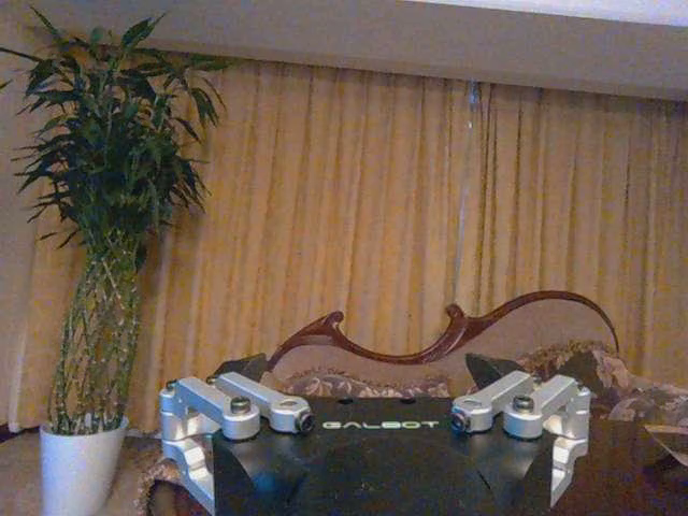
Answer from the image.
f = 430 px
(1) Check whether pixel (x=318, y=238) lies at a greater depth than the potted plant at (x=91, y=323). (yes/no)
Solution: Yes.
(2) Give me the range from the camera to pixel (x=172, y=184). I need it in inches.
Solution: 80.6 inches.
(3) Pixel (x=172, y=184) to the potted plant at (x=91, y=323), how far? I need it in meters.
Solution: 0.734 meters.
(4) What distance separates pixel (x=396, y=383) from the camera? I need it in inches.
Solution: 70.5 inches.
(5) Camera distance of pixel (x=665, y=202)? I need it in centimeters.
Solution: 260.2 centimeters.
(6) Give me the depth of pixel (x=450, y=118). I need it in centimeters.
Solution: 256.8 centimeters.
